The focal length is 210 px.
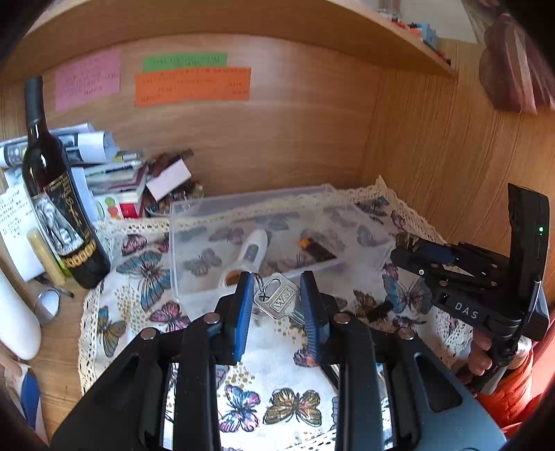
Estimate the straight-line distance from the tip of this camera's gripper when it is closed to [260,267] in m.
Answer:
0.157

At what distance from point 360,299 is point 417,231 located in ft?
0.820

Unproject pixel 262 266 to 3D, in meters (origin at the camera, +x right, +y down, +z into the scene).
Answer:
(-0.021, 0.058, 0.287)

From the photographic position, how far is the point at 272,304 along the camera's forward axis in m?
0.117

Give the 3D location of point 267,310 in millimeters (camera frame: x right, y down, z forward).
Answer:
(-6, 49, 114)

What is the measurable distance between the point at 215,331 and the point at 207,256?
0.233m

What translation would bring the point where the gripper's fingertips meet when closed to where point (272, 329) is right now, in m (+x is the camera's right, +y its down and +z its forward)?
(-0.005, 0.079, 0.081)

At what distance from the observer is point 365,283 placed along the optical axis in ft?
0.907

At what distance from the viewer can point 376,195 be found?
472 millimetres

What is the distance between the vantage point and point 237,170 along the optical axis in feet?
1.371

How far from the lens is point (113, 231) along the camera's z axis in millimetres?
252

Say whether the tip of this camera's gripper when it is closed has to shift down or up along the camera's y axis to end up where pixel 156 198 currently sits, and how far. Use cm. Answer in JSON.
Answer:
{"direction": "up", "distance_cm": 7.5}

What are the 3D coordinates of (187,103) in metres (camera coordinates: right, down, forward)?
(-0.156, -0.209, 0.303)

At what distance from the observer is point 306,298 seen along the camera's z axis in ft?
0.311

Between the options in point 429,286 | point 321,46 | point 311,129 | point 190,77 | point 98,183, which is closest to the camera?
point 429,286

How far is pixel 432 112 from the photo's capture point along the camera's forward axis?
0.295 m

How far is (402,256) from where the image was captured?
178 mm

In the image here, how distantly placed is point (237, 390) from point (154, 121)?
0.404m

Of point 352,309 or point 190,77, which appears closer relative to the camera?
point 352,309

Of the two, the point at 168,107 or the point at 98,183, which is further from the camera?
the point at 168,107

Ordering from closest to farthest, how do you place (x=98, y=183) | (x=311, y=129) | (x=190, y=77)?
(x=98, y=183)
(x=190, y=77)
(x=311, y=129)

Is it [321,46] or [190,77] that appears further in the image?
[321,46]

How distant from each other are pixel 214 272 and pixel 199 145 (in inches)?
9.24

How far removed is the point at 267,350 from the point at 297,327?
0.043 m

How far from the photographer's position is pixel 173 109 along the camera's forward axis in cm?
29.8

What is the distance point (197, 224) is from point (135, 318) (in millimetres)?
180

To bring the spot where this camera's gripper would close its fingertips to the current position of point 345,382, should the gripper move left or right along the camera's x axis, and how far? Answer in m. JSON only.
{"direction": "right", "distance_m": 0.019}
